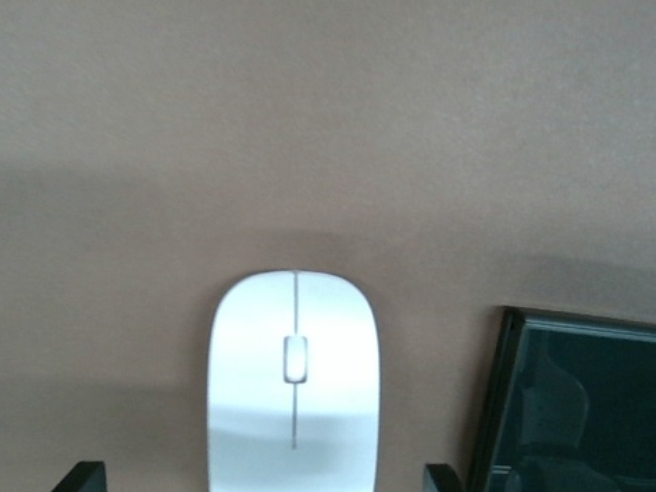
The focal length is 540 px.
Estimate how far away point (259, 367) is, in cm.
17.3
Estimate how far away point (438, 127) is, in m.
0.18
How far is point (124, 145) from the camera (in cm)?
17.6
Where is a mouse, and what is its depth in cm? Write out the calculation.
Location: (292, 348)
Edges: (207, 415), (378, 415)
Span in pixels = 378 - 207 = 171 px
Physical span: about 5.6 cm
Distance = focal length * physical span / span in pixels = 540 * 5.6 / 171 = 17.7 cm
